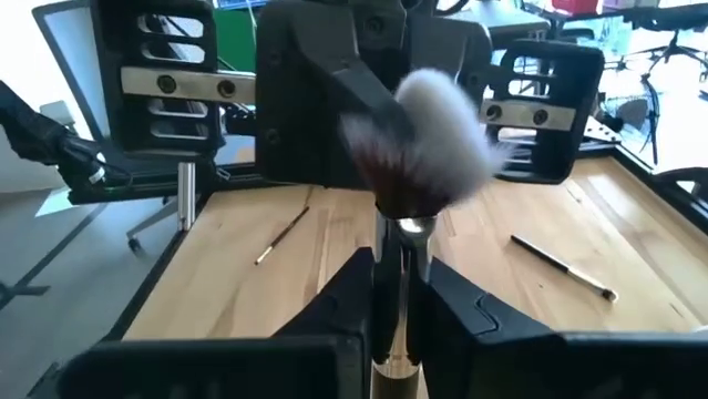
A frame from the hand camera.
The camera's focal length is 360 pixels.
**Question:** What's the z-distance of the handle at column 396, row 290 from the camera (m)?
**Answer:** 0.084

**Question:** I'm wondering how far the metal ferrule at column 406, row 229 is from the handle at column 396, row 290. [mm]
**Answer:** 15

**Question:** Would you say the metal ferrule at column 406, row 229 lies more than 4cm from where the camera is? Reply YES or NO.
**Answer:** YES.

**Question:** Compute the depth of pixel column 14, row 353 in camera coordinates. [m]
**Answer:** 1.593

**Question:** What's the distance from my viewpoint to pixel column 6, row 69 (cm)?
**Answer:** 207.0

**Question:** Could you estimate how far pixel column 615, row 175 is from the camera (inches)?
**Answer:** 22.6

